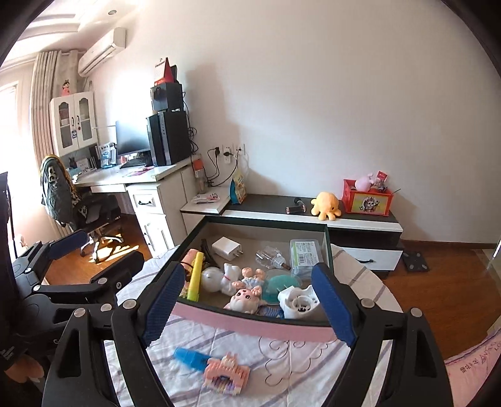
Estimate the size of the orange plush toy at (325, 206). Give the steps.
Actual span ≈ 15.1 cm
Edges: (325, 191), (326, 217)
Span in pixels = sqrt((326 - 325)^2 + (217 - 191)^2) = 26 px
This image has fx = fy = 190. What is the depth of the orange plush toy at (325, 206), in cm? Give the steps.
Depth = focal length * actual span / span in pixels = 190 * 15.1 / 26 = 110.3 cm
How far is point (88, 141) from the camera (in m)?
1.59
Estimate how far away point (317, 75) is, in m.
0.97
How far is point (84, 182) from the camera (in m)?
1.31
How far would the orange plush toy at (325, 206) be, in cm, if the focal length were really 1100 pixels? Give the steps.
Depth = focal length * actual span / span in pixels = 1100 * 15.1 / 26 = 638.8 cm
